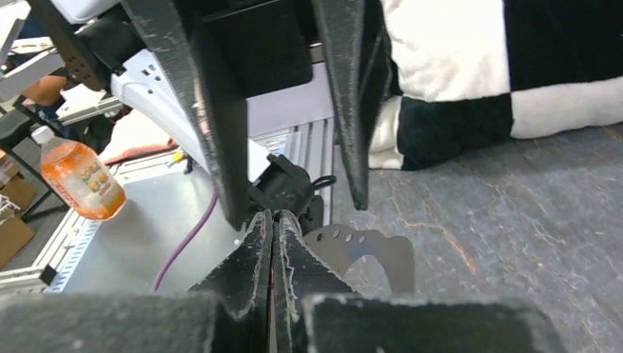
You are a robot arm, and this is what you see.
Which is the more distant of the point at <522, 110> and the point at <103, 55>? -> The point at <522, 110>
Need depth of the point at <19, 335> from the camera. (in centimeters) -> 3.0 centimeters
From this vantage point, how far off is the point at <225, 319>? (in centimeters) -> 3.9 centimeters
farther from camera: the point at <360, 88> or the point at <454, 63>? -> The point at <454, 63>
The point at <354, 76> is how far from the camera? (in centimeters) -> 14.9 centimeters
